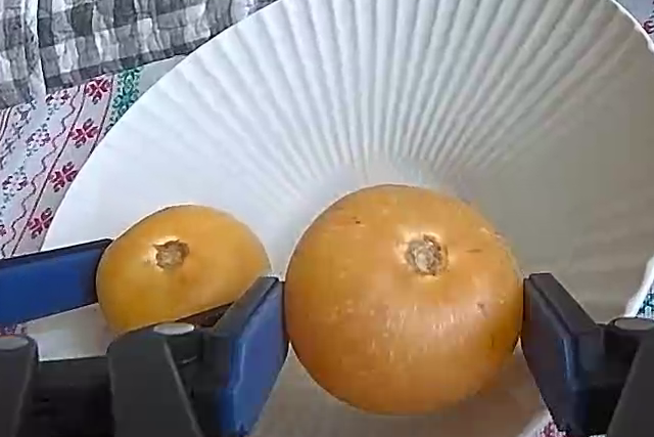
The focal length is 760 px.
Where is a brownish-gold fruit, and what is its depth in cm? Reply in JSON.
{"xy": [400, 282], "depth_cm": 13.0}
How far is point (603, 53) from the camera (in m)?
0.22
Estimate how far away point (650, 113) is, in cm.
19.3
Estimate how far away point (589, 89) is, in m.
0.22
